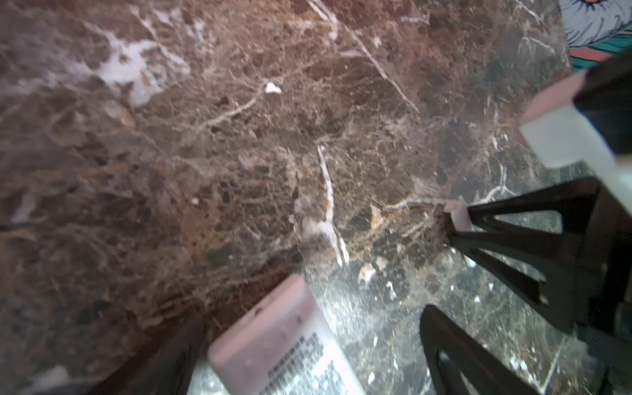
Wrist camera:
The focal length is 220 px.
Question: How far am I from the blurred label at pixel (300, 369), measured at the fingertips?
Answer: About 27 millimeters.

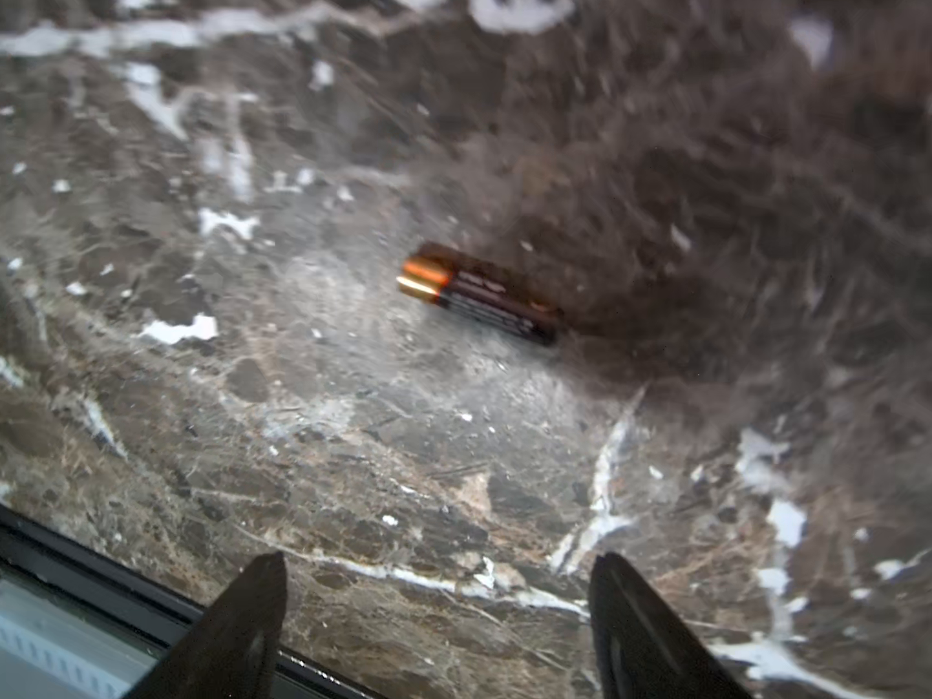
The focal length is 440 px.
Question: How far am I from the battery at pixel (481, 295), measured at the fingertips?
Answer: About 62 millimeters.

